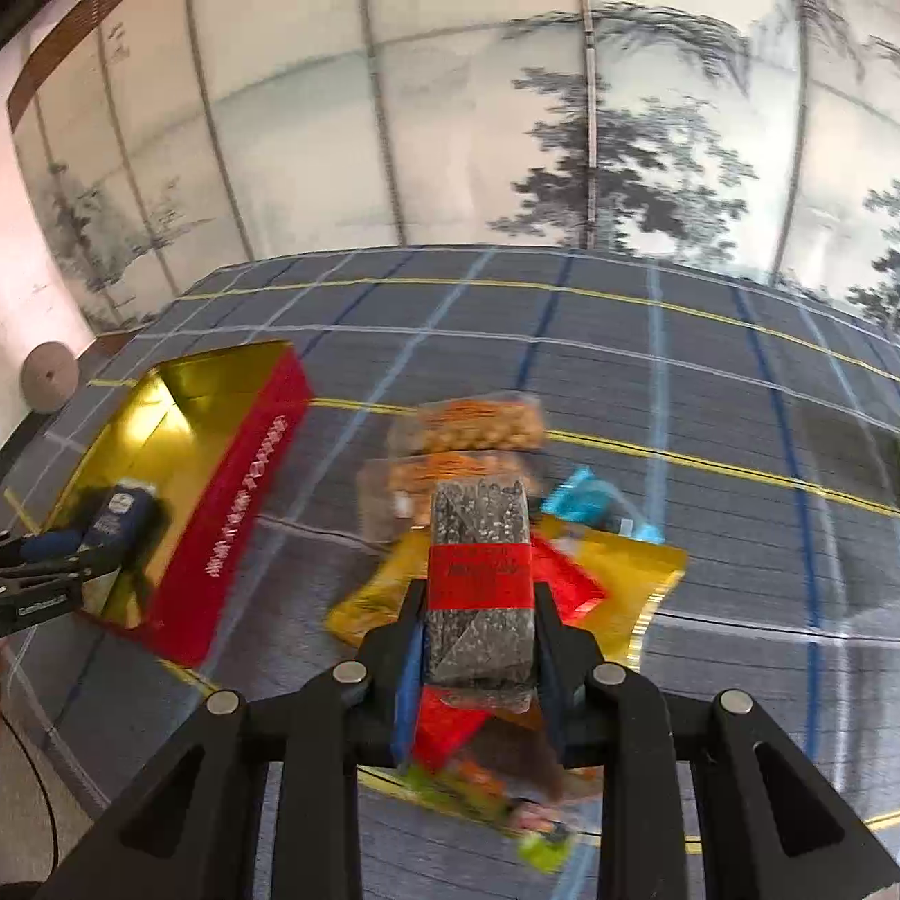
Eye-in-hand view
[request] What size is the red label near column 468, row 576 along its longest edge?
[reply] 2.6 cm
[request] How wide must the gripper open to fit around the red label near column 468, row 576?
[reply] 1.7 cm
